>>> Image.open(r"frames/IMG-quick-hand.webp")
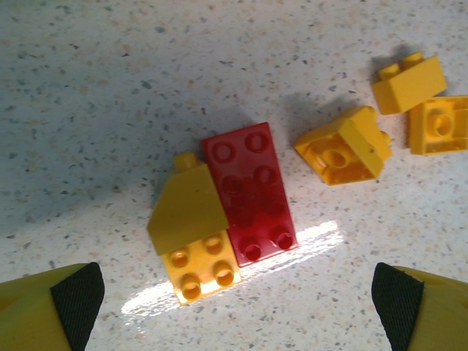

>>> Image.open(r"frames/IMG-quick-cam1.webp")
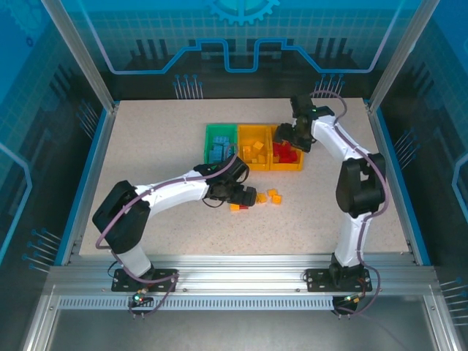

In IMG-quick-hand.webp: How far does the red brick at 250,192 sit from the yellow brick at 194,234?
roughly 3.3 centimeters
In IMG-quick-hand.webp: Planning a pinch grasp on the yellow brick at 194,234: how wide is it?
roughly 2.9 centimeters
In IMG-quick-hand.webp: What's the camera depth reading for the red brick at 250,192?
roughly 13.1 centimeters
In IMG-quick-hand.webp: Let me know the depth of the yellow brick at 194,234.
roughly 11.6 centimeters
